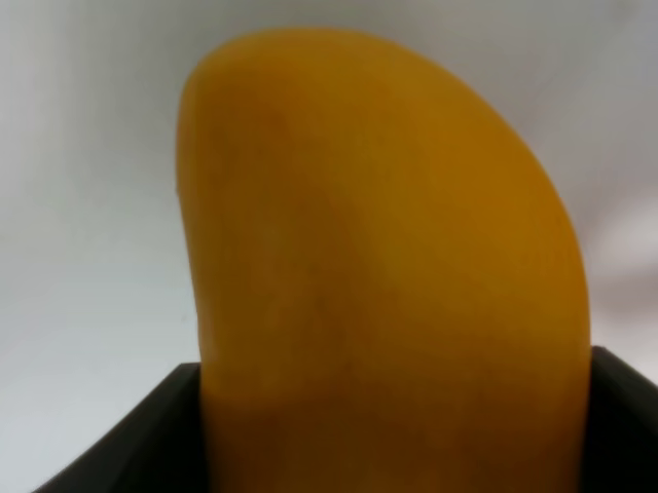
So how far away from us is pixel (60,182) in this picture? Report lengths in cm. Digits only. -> 16.4
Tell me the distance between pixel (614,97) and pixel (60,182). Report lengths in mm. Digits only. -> 144
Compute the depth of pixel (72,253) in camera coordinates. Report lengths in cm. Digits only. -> 17.5
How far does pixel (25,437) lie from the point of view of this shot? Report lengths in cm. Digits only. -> 20.9
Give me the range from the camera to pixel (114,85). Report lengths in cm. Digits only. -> 15.2
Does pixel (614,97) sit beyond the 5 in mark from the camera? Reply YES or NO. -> YES
